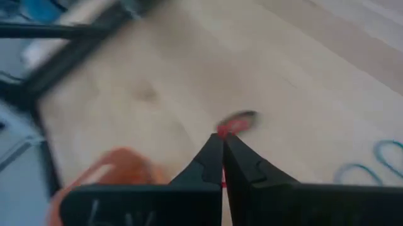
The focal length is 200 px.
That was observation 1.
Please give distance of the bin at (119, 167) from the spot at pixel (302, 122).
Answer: 0.245 m
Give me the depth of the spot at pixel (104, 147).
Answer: 0.358 m
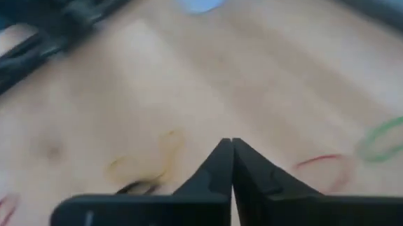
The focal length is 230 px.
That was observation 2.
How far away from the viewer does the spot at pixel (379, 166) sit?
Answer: 0.248 m
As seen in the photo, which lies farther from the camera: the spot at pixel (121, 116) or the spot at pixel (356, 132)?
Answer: The spot at pixel (121, 116)
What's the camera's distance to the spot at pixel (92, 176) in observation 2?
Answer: 0.328 m
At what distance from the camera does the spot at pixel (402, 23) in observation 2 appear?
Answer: 0.306 m
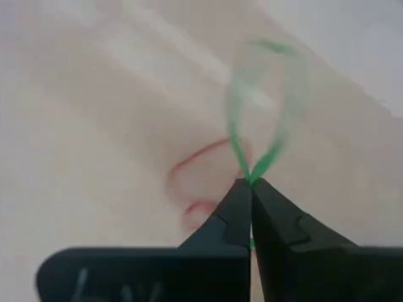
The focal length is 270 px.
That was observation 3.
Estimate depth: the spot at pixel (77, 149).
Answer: 0.204 m
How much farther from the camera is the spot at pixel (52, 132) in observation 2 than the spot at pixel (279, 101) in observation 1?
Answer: 0.095 m
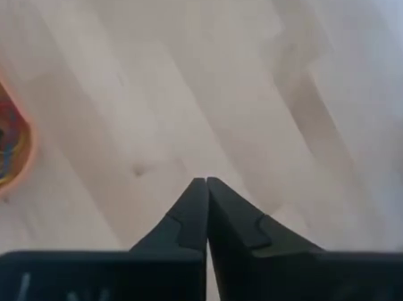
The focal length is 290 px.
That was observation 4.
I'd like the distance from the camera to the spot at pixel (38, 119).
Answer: 0.251 m
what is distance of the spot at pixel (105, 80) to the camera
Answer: 0.273 m
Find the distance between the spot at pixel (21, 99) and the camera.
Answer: 0.246 m
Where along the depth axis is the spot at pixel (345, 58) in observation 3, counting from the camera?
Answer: 0.196 m
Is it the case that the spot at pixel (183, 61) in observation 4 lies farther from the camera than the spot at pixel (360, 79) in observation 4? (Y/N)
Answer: N
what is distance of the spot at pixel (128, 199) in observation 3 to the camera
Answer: 0.206 m
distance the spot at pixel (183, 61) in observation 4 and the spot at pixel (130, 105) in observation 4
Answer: 0.073 m
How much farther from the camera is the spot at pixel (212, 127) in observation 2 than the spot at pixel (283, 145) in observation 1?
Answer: 0.053 m
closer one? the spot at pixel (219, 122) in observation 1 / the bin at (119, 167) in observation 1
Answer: The bin at (119, 167) in observation 1
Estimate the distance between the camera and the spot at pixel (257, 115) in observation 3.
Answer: 0.200 m
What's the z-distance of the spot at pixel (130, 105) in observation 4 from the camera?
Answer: 0.282 m
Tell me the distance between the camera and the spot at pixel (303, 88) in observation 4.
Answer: 0.355 m
